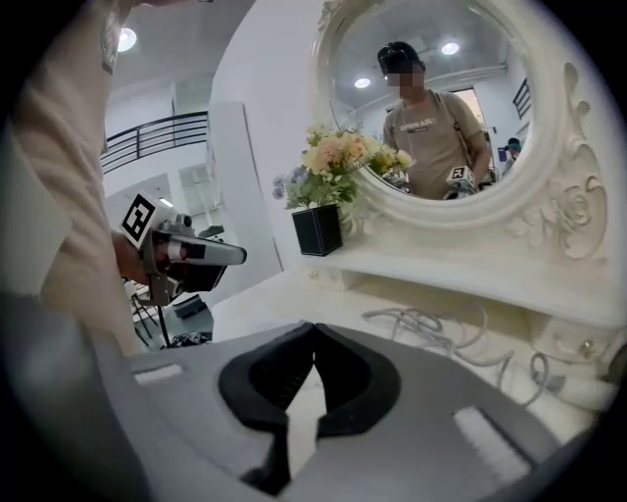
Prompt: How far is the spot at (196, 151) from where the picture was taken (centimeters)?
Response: 212.5

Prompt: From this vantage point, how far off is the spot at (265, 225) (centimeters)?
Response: 103.3

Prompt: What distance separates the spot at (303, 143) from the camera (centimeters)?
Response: 48.9

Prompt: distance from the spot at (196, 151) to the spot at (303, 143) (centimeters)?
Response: 318.5

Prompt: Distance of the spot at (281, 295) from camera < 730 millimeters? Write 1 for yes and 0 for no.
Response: 1

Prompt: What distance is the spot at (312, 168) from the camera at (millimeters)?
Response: 272

